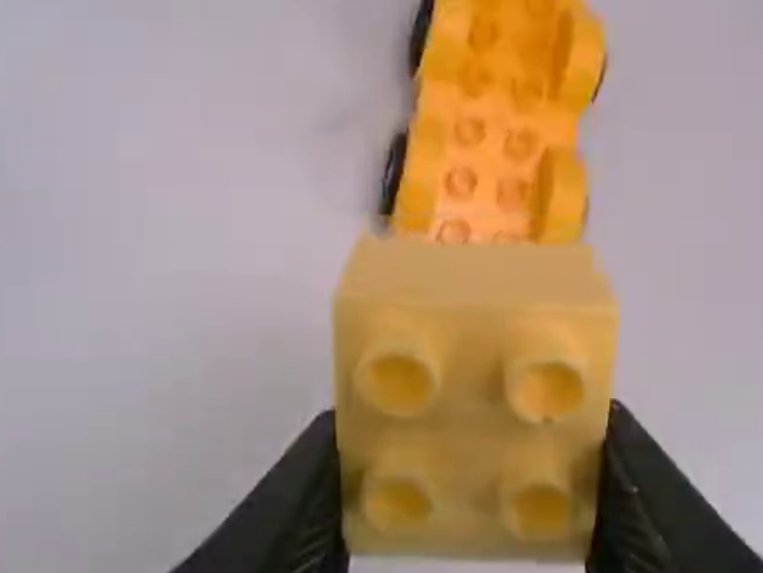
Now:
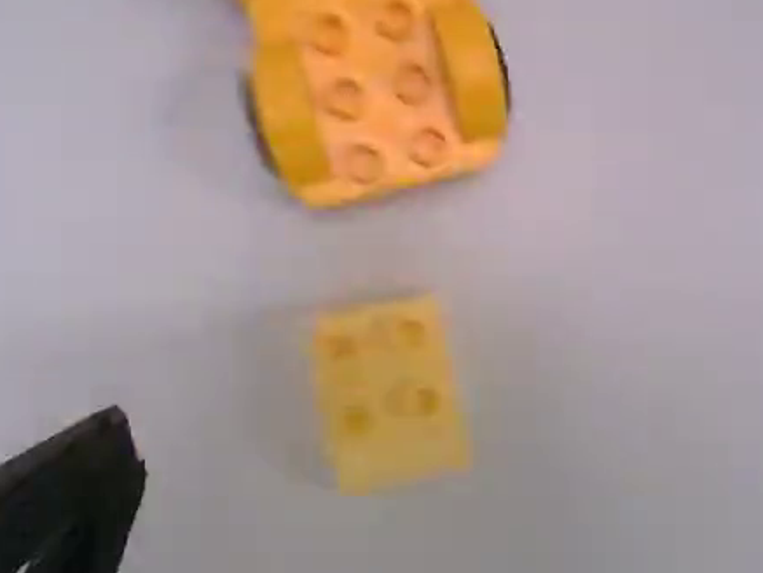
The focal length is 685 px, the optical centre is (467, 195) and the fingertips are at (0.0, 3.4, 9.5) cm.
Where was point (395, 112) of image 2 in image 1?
[492, 208]
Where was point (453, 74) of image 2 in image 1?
[550, 202]
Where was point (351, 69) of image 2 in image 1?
[475, 163]
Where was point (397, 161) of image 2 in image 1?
[479, 243]
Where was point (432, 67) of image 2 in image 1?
[532, 188]
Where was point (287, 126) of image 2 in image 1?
[419, 182]
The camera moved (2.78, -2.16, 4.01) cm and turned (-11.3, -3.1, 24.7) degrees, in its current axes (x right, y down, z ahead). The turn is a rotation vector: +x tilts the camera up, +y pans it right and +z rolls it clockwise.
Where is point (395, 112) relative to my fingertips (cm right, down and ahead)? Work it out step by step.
In image 1: (492, 208)
Lens distortion: small
With the camera's turn undone = (492, 208) rotated by (11.3, 3.1, -24.7) degrees = (503, 56)
Shift in x = 503 - 395 = 108 px
Pixels from centre = 503 - 467 = 36 px
Depth = (focal length * move right - pixels from centre * move ahead) / shift = (685 * 2.78 - 36 * 4.01) / 108 = (1904.3 - 144.36) / 108 = 1759.94 / 108 = 16.3 cm
Right of the camera = (x - centre x) * depth / focal length = (395 - 467) * 16.3 / 685 = -1.7 cm
Down from the camera = (y - centre y) * depth / focal length = (112 - 195) * 16.3 / 685 = -2.0 cm
Offset = (right, down, depth) - fingertips = (-1.7, -2.0, 16.3) - (0.0, 3.4, 9.5) = (-1.7, -5.4, 6.8) cm
Between the fingers? no
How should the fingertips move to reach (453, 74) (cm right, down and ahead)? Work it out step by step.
In image 1: (550, 202)
Lens distortion: small
With the camera's turn undone = (550, 202) rotated by (11.3, 3.1, -24.7) degrees = (555, 24)
Shift in x = 555 - 453 = 102 px
Pixels from centre = 555 - 467 = 88 px
Depth = (focal length * move right - pixels from centre * move ahead) / shift = (685 * 2.78 - 88 * 4.01) / 102 = (1904.3 - 352.88) / 102 = 1551.42 / 102 = 15.2 cm
Right of the camera = (x - centre x) * depth / focal length = (453 - 467) * 15.2 / 685 = -0.3 cm
Down from the camera = (y - centre y) * depth / focal length = (74 - 195) * 15.2 / 685 = -2.7 cm
Offset = (right, down, depth) - fingertips = (-0.3, -2.7, 15.2) - (0.0, 3.4, 9.5) = (-0.3, -6.1, 5.7) cm
Between the fingers? no
